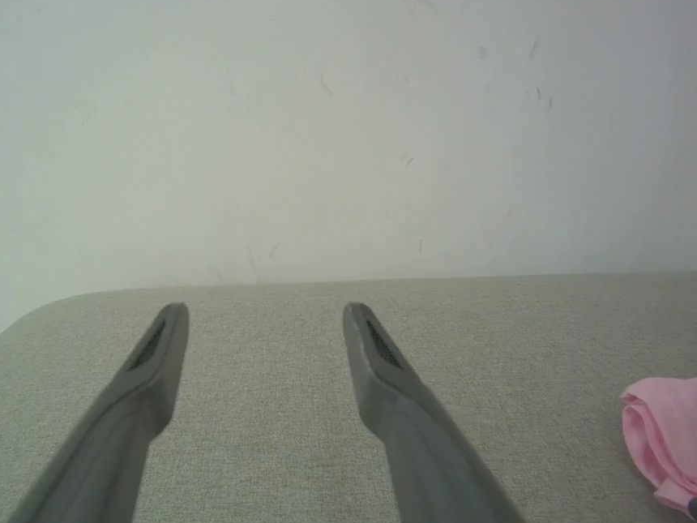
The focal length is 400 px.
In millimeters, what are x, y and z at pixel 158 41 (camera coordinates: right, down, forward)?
(-247, -288, 495)

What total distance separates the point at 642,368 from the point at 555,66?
40.3cm

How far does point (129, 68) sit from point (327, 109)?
0.897 feet

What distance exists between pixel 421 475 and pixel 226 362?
29.6cm

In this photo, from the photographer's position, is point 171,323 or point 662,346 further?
point 662,346

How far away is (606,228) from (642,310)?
0.893 feet

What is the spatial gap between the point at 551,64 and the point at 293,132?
342 mm

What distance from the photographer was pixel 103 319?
0.410 m

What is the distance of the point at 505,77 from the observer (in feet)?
1.841

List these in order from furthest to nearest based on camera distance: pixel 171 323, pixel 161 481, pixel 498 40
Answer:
1. pixel 498 40
2. pixel 161 481
3. pixel 171 323

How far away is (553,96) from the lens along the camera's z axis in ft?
1.894

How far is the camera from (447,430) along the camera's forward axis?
0.232ft

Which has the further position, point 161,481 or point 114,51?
point 114,51

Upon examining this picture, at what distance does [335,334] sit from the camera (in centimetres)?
37.5

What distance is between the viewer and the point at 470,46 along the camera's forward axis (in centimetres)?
54.2

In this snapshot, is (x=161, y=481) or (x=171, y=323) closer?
(x=171, y=323)

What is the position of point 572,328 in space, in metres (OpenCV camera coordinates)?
(0.203, 0.063, 0.393)

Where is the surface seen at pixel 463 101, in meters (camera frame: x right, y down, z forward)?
(0.150, -0.211, 0.569)

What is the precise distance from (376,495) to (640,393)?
0.541 feet

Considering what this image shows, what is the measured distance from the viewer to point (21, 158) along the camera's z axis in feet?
1.729

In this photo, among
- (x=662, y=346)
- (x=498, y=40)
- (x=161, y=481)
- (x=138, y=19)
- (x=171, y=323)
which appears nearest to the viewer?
(x=171, y=323)

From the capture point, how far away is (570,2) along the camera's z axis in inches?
20.96

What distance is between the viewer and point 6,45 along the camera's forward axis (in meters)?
0.468
